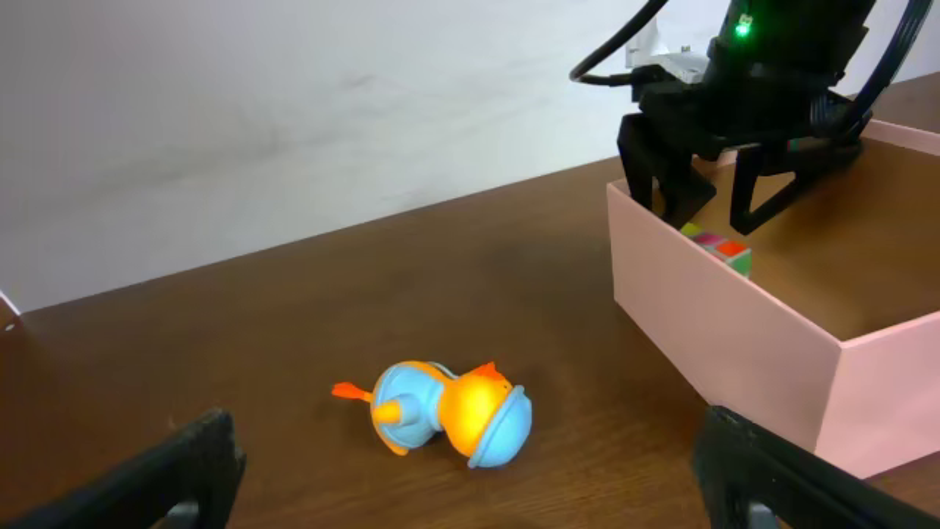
### Relative to my fingertips, how far to the side is the orange-and-blue duck at (447, 412)? Measure in millimetres. No need to be exact. Number only. Use signs: + is right.
-14

### How far is it, along the gripper's heading, from the fingertips to the orange-and-blue duck at (447, 412)? Measure in millimetres. No need to be exact. Number only.
136

